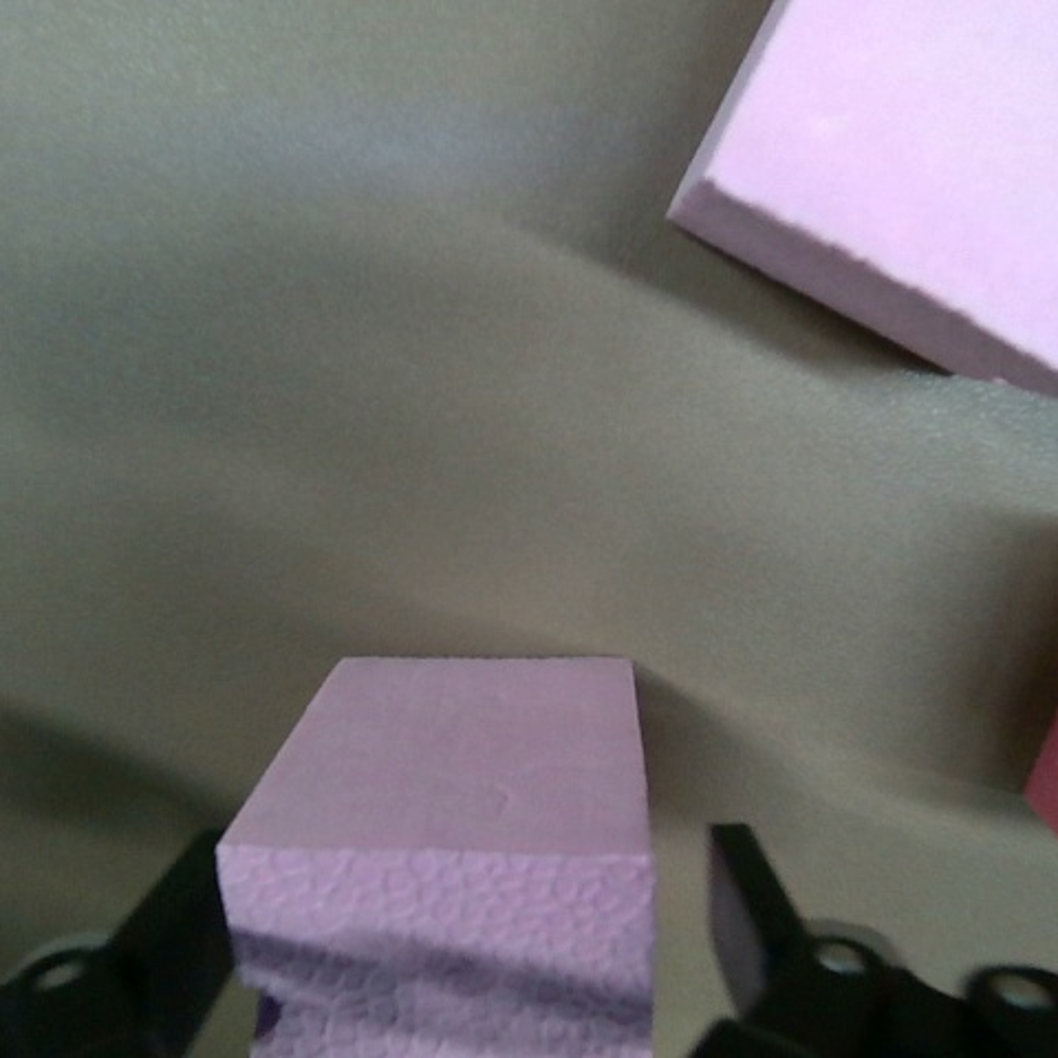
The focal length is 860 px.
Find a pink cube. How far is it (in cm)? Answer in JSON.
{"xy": [437, 876], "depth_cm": 10.4}
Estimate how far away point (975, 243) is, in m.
0.09
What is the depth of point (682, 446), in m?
0.15
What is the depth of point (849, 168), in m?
0.09
